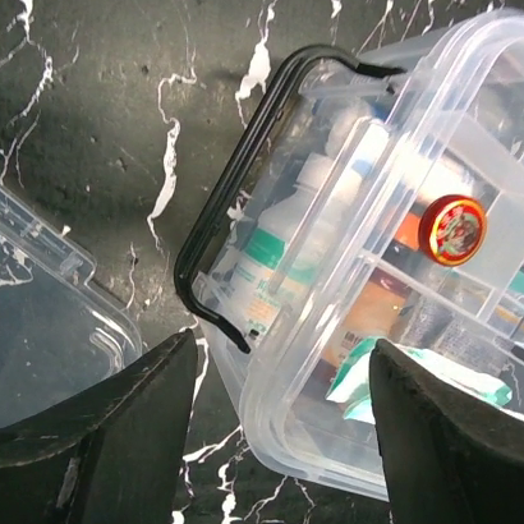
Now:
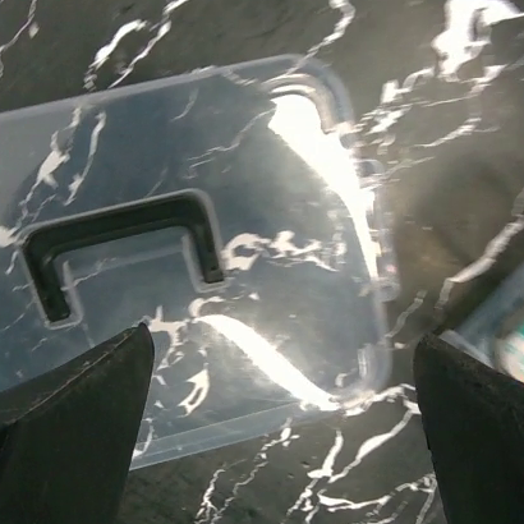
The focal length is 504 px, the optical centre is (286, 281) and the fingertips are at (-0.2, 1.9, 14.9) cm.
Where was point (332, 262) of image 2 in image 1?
[23, 273]
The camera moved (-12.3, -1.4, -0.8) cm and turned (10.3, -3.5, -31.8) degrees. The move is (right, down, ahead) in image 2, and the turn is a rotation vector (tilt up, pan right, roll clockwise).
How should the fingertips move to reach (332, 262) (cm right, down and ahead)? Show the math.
Same point in image 1: (23, 273)
Lens distortion: small
Corrected for the turn = (23, 273) rotated by (-10.3, 3.5, 31.8) degrees = (80, 234)
Shift in x = 80 - 332 = -252 px
Pixels from centre = 80 - 286 = -206 px
Depth = (focal length · move right - pixels from centre · move ahead) / shift = (504 · (-12.3) - (-206) · (-0.8)) / (-252) = (-6199.2 - 164.8) / (-252) = -6364 / (-252) = 25.3 cm
Right of the camera = (x - centre x) · depth / focal length = (332 - 286) · 25.3 / 504 = 2.3 cm
Down from the camera = (y - centre y) · depth / focal length = (262 - 281) · 25.3 / 504 = -1.0 cm
From the fingertips = (right, down, depth) - fingertips = (2.3, -1.0, 25.3) - (-0.2, 1.9, 14.9) = (2.5, -2.9, 10.4) cm
Would closing now pinch that exact spot? no
